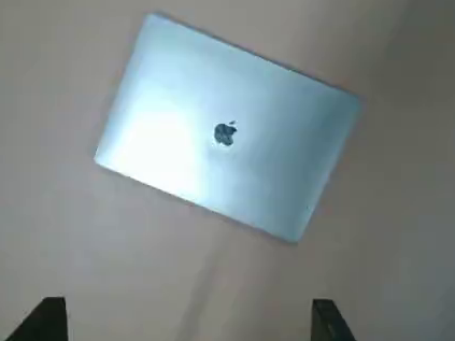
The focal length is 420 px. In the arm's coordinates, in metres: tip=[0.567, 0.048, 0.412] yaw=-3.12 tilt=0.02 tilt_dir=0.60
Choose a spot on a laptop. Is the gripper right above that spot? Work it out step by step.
Laptop: pixel (223, 128)
Where the gripper would land: (217, 165)
Error right in the picture ~ 0.008 m
Error up in the picture ~ 0.050 m
Picture right, in the arm's axes = (cos(yaw), sin(yaw)) = (cos(-3.12), sin(-3.12)) = (-1.000, -0.022)
Picture up, in the arm's axes = (-sin(yaw), cos(yaw)) = (0.022, -1.000)
Move = error right * picture right + error up * picture up = 0.008 * (-1.000, -0.022) + 0.050 * (0.022, -1.000) = (-0.007, -0.050) m
Target = tip + move = (0.567, 0.048) + (-0.007, -0.050) = (0.560, -0.002) m
Length of the move = sqrt((-0.007)**2 + (-0.050)**2) = 0.050 m
Lined up (within 0.02 m)? 0.050 >= 0.02, so no
